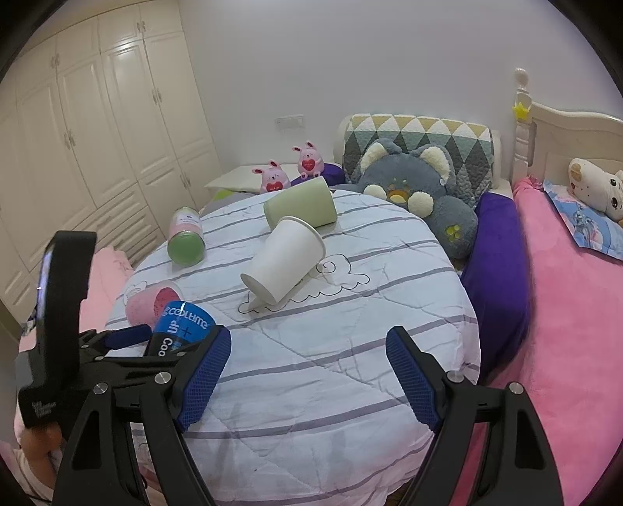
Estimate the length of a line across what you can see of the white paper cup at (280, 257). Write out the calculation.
Actual size ≈ 5.8 cm
Edge pixels: (265, 242), (301, 279)
Size in pixels = √((301 − 265)² + (279 − 242)²) = 52 px
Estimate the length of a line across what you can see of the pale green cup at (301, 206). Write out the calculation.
Actual size ≈ 10.5 cm
Edge pixels: (265, 218), (332, 197)
Size in pixels = √((332 − 265)² + (218 − 197)²) = 70 px
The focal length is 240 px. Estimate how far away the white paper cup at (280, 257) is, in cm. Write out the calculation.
Depth = focal length × actual size ÷ size in pixels = 240 × 5.8 ÷ 52 = 26.8 cm
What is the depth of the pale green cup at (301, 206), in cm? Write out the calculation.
Depth = focal length × actual size ÷ size in pixels = 240 × 10.5 ÷ 70 = 36.0 cm
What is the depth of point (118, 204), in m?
1.36
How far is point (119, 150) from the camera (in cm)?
122.8
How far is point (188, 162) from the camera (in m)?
1.74
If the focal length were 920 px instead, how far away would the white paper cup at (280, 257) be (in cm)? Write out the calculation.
Depth = focal length × actual size ÷ size in pixels = 920 × 5.8 ÷ 52 = 102.6 cm
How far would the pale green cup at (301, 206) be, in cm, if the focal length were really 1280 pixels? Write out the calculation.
Depth = focal length × actual size ÷ size in pixels = 1280 × 10.5 ÷ 70 = 192.0 cm
